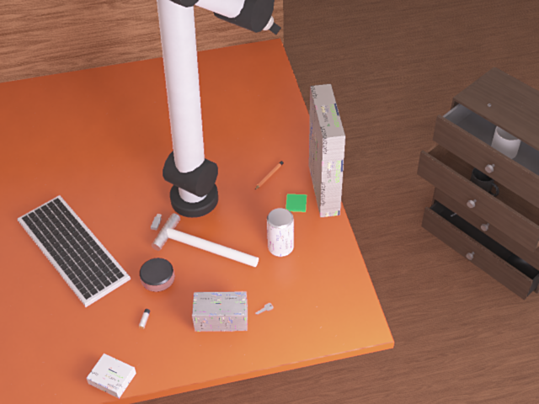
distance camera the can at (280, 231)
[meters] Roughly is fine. It's 1.9 meters away.
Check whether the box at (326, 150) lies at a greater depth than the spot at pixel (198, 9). no
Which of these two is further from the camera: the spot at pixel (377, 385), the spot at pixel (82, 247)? The spot at pixel (377, 385), I'd say.
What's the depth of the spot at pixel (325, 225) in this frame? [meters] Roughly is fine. Depth: 2.1 meters.
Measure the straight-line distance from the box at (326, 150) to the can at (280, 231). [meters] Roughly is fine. Straight line: 0.2 meters.
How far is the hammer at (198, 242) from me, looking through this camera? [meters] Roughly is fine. The camera is 2.0 meters from the hammer at (198, 242).
